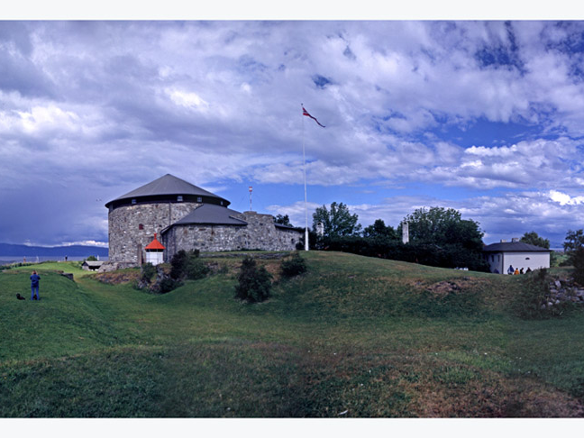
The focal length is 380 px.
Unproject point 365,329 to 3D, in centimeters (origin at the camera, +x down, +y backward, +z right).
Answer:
(441, -1511, 296)

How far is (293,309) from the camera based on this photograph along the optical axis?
19.0m

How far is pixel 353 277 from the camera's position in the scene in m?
21.8

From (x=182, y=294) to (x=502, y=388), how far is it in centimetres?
2038

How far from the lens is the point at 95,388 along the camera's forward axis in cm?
795

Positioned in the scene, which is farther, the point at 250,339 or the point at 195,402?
the point at 250,339

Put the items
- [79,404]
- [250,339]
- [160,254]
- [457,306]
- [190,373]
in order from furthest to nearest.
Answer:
[160,254]
[457,306]
[250,339]
[190,373]
[79,404]

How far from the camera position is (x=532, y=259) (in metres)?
35.7

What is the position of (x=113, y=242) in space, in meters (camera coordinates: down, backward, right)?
(3.09, -51.67, -22.70)

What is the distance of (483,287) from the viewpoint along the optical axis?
58.4 ft

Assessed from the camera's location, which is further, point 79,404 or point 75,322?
point 75,322

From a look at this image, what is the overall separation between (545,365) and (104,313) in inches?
696

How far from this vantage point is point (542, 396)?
714cm

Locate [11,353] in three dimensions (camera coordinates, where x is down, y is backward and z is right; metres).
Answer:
(3.35, -10.24, -6.91)

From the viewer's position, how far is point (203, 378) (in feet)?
28.4

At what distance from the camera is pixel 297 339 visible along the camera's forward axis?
45.0ft

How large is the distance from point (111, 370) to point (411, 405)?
6.43m

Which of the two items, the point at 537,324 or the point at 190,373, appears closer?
the point at 190,373

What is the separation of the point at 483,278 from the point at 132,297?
835 inches

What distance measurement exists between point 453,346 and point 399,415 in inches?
233

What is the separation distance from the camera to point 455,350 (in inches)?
446

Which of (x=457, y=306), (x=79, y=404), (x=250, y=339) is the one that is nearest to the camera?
(x=79, y=404)

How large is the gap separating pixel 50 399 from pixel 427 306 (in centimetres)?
1430
